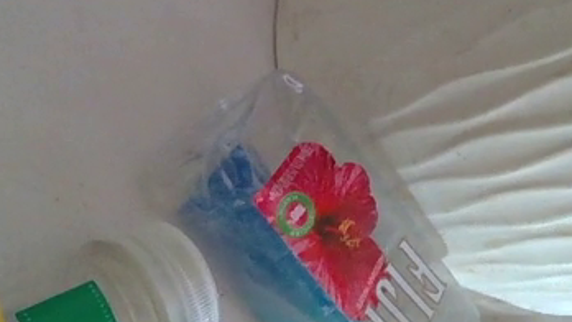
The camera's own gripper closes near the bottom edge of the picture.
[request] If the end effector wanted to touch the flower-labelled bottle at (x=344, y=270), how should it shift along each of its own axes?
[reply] 0.8 centimetres to the right, 6.5 centimetres down, 7.9 centimetres forward
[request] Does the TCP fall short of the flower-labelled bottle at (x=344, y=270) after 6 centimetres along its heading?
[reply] yes
